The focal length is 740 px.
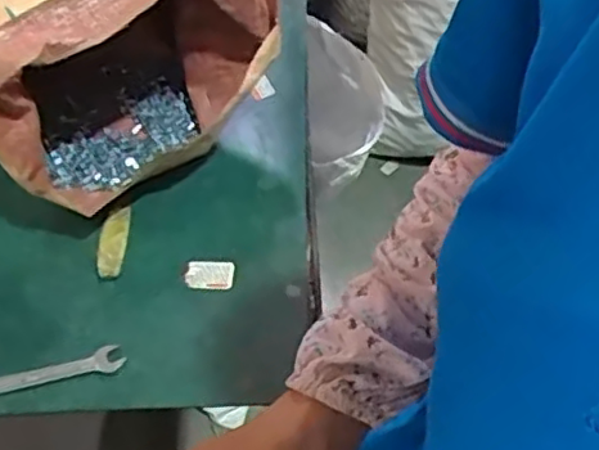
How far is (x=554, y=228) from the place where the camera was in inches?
8.89

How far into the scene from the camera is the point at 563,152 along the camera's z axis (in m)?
0.218

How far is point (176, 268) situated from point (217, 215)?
7.1 centimetres

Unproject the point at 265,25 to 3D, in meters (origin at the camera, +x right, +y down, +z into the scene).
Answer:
(-0.028, -0.178, 0.694)

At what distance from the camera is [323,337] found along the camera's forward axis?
15.21 inches

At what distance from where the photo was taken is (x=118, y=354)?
0.620m

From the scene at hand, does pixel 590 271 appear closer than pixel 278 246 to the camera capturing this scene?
Yes

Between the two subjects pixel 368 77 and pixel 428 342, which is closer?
pixel 428 342

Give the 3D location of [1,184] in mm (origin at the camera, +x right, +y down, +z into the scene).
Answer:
(-273, -35, 730)

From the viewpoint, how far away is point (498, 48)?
303 mm

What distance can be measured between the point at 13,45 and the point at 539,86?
1.527 ft

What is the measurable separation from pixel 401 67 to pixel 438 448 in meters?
1.441

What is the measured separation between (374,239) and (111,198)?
55.48 inches

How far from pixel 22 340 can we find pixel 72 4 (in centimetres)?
26.8

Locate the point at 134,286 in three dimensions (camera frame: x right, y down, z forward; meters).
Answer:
(-0.143, 0.055, 0.668)

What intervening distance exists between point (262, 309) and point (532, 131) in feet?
1.542

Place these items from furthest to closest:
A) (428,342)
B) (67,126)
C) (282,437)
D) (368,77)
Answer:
(368,77) → (67,126) → (428,342) → (282,437)

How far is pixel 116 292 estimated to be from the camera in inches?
26.08

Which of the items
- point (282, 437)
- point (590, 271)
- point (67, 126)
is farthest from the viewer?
point (67, 126)

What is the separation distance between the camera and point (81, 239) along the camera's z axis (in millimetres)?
689

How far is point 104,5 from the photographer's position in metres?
0.622

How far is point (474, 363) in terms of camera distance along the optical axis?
277mm

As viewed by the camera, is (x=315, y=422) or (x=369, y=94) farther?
(x=369, y=94)
